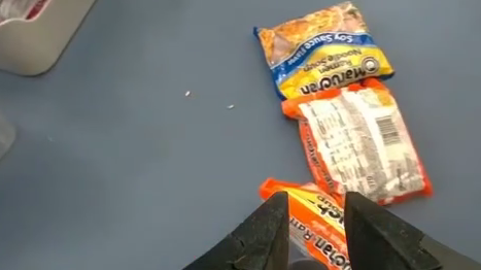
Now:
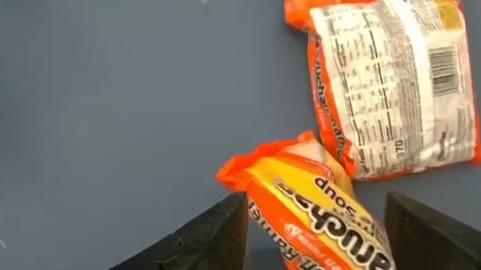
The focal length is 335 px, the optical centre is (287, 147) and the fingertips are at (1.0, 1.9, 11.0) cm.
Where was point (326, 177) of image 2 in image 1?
[324, 197]
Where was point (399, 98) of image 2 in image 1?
[363, 148]
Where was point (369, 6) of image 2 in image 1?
[334, 99]
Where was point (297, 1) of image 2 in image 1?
[289, 101]
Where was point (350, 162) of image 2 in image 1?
[339, 196]
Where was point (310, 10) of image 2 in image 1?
[298, 105]
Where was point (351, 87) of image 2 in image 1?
[331, 145]
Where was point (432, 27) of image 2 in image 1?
[374, 106]
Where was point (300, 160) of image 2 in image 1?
[306, 190]
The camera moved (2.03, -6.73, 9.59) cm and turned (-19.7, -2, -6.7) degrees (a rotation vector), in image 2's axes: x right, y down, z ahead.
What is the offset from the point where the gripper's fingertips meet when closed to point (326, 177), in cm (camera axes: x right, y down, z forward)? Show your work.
Same point in image 1: (324, 197)
Lens distortion: small
Corrected for the turn = (324, 197) rotated by (19.7, 2, 6.7) degrees = (337, 86)
Parallax in y = 86 - 177 = -91 px
Pixels from centre = 86 - 147 = -61 px
Depth = (focal length · move down - pixels from centre · move ahead) / parallax = (335 · (-6.73) - (-61) · 9.59) / (-91) = (-2254.55 - (-584.99)) / (-91) = -1669.56 / (-91) = 18.3 cm
Right of the camera = (x - centre x) · depth / focal length = (326 - 287) · 18.3 / 335 = 2.1 cm
Down from the camera = (y - centre y) · depth / focal length = (177 - 147) · 18.3 / 335 = 1.6 cm
Offset = (right, down, depth) - fingertips = (2.1, 1.6, 18.3) - (1.0, 1.9, 11.0) = (1.1, -0.3, 7.3) cm
Would closing now pinch that exact spot? no
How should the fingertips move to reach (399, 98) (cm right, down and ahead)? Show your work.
Same point in image 1: (363, 148)
Lens distortion: small
Corrected for the turn = (363, 148) rotated by (19.7, 2, 6.7) degrees = (387, 38)
Parallax in y = 38 - 98 = -60 px
Pixels from centre = 38 - 147 = -109 px
Depth = (focal length · move down - pixels from centre · move ahead) / parallax = (335 · (-6.73) - (-109) · 9.59) / (-60) = (-2254.55 - (-1045.31)) / (-60) = -1209.24 / (-60) = 20.2 cm
Right of the camera = (x - centre x) · depth / focal length = (399 - 287) · 20.2 / 335 = 6.8 cm
Down from the camera = (y - centre y) · depth / focal length = (98 - 147) · 20.2 / 335 = -3.0 cm
Offset = (right, down, depth) - fingertips = (6.8, -3.0, 20.2) - (1.0, 1.9, 11.0) = (5.8, -4.9, 9.2) cm
Would closing now pinch that exact spot? no
